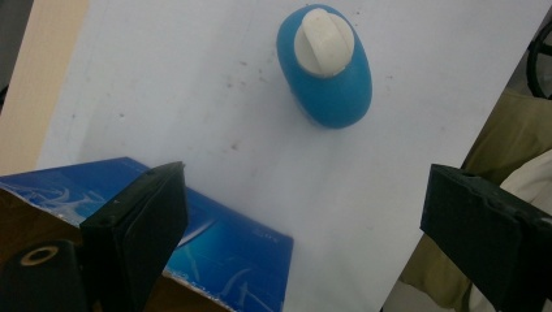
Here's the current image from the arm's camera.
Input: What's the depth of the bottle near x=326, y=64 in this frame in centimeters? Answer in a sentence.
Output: The range from the camera to the bottle near x=326, y=64 is 15.0 cm.
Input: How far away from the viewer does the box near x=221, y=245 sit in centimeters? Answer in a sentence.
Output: Looking through the camera, the box near x=221, y=245 is about 27.1 cm away.
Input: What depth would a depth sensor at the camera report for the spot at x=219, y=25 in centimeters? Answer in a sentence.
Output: The photo places the spot at x=219, y=25 at a depth of 34.3 cm.
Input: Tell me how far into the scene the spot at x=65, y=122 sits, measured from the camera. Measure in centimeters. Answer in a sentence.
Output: From the viewpoint of this photo, the spot at x=65, y=122 is 37.7 cm away.
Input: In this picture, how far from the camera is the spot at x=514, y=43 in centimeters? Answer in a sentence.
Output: From the viewpoint of this photo, the spot at x=514, y=43 is 31.3 cm away.
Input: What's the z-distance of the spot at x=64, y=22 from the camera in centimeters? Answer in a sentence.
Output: The distance from the camera to the spot at x=64, y=22 is 36.2 cm.
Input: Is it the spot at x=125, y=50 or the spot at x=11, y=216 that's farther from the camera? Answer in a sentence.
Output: Comparing the spot at x=11, y=216 and the spot at x=125, y=50, the more distant object is the spot at x=125, y=50.
